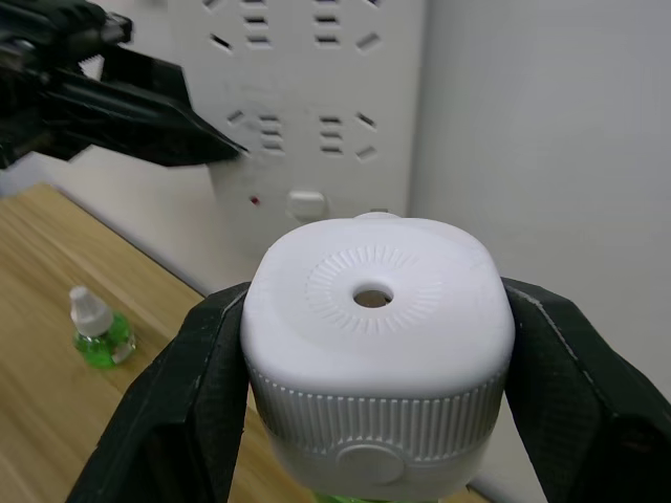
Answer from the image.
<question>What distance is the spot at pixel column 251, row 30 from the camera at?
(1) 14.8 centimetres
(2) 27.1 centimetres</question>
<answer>(1)</answer>
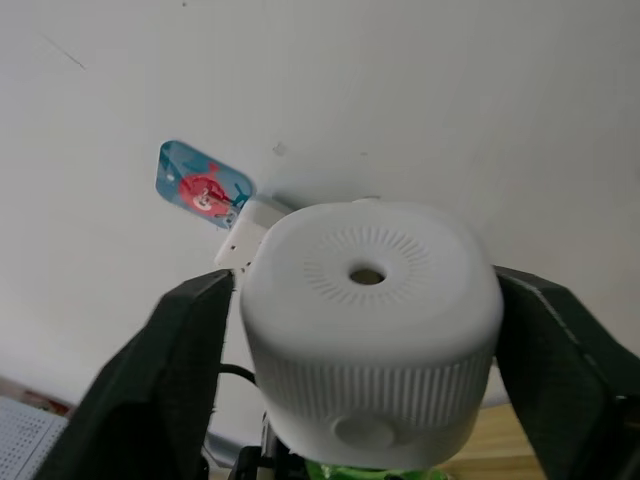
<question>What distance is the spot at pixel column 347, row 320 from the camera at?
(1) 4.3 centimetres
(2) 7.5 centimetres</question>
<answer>(2)</answer>
